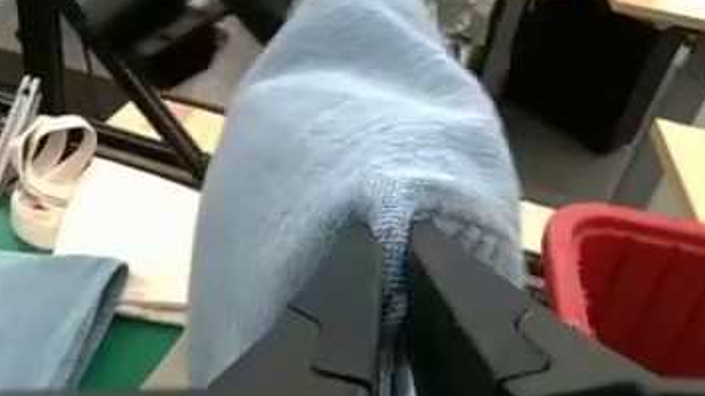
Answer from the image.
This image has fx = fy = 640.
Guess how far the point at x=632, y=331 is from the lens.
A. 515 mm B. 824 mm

A

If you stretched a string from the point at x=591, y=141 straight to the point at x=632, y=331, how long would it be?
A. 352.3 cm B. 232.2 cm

B

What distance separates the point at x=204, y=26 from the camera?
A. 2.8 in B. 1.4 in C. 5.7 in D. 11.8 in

D

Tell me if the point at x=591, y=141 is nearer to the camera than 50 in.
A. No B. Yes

A

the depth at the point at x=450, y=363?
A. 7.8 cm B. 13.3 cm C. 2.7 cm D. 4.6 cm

A

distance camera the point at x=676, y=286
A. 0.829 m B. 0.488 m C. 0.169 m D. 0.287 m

B

